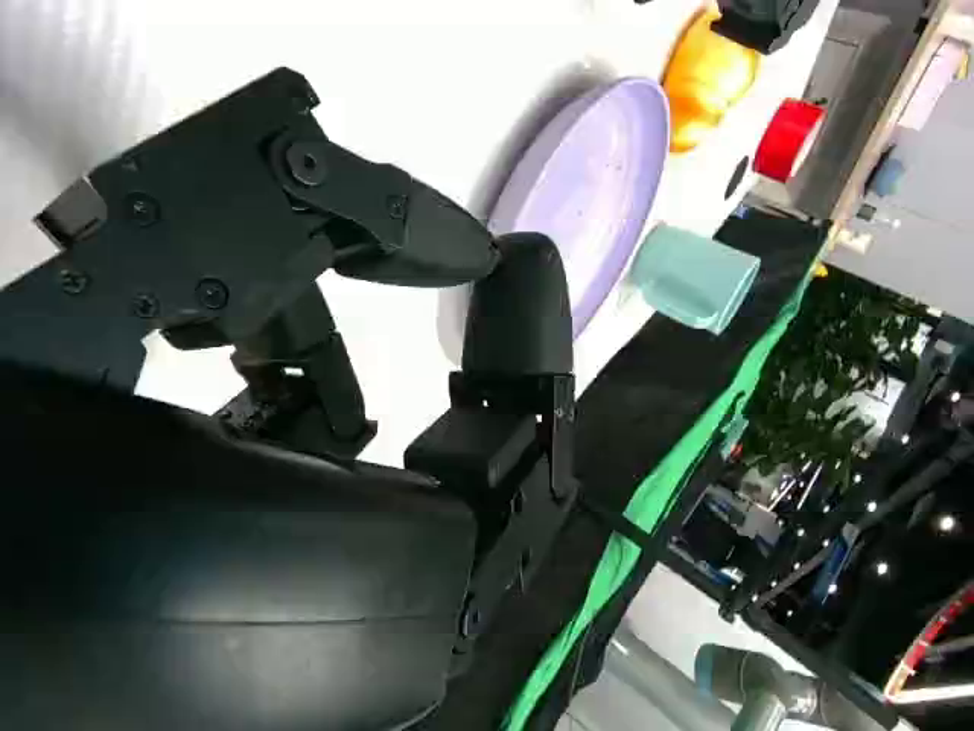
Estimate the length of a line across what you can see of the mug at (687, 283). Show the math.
Actual size ~ 8.2 cm
Edge pixels: (673, 318), (707, 238)
Size in the image = sqrt((707 - 673)**2 + (318 - 238)**2) = 87 px
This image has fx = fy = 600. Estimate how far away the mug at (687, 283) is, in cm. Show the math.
Depth = focal length * actual size / size in the image = 600 * 8.2 / 87 = 56.6 cm
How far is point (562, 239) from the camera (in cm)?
38.8
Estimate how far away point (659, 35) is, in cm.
35.8
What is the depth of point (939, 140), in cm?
196.3
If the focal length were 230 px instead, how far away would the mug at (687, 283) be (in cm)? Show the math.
Depth = focal length * actual size / size in the image = 230 * 8.2 / 87 = 21.7 cm
